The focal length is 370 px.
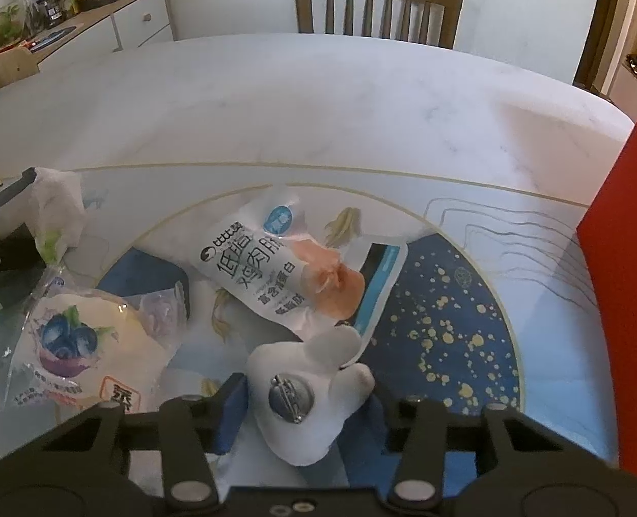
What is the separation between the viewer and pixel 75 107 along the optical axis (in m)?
0.373

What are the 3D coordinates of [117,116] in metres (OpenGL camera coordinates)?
(-0.207, 0.154, -0.339)

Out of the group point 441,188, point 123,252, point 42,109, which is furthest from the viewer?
point 42,109

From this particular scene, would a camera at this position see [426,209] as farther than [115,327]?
Yes

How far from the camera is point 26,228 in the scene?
0.575ft

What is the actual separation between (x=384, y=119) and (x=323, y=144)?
66 millimetres

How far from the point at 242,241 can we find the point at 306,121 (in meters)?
0.153

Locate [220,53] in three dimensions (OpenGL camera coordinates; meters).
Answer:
(-0.121, 0.265, -0.424)

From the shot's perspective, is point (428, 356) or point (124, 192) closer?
point (428, 356)

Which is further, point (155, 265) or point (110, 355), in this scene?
point (155, 265)

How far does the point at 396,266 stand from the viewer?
0.181 m

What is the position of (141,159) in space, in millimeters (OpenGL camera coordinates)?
(-147, 86, -286)

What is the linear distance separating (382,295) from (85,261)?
19.1cm

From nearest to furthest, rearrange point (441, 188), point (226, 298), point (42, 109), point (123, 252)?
point (226, 298)
point (123, 252)
point (441, 188)
point (42, 109)

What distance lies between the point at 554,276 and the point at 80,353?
264 millimetres

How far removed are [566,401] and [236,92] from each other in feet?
1.225

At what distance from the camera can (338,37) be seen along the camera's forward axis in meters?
0.448

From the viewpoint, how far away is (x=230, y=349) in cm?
18.2

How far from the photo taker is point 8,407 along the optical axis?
0.153 meters

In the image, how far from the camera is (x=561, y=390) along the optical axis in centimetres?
16.4

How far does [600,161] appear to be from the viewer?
300 mm

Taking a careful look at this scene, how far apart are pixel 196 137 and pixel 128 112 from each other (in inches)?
4.56

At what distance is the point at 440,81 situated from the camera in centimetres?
37.1
